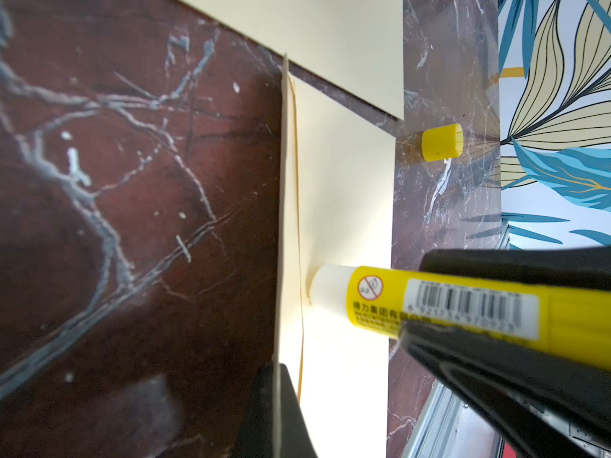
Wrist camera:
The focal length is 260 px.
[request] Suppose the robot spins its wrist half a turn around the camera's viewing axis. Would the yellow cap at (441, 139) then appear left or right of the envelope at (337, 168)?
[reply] left
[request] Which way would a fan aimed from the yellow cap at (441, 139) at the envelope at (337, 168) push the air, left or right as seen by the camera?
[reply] left
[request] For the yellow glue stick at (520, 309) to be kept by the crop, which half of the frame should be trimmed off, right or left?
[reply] left
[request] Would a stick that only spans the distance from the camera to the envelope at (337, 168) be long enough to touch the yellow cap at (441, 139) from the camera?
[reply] no
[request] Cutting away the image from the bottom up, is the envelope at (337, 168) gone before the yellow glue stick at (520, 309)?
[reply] no
